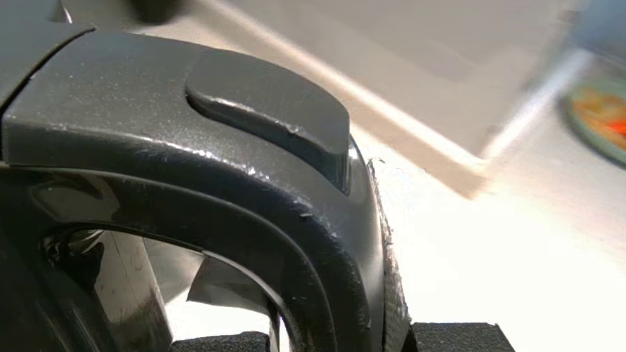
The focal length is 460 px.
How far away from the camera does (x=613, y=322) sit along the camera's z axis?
483mm

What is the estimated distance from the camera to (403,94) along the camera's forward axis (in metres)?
0.507

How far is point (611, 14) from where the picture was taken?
24.91 inches

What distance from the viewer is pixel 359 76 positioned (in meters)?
0.536

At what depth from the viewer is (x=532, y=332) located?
1.486 ft

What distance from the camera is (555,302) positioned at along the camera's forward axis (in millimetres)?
480

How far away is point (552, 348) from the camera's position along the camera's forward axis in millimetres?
447

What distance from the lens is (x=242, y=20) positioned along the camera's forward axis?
2.027ft
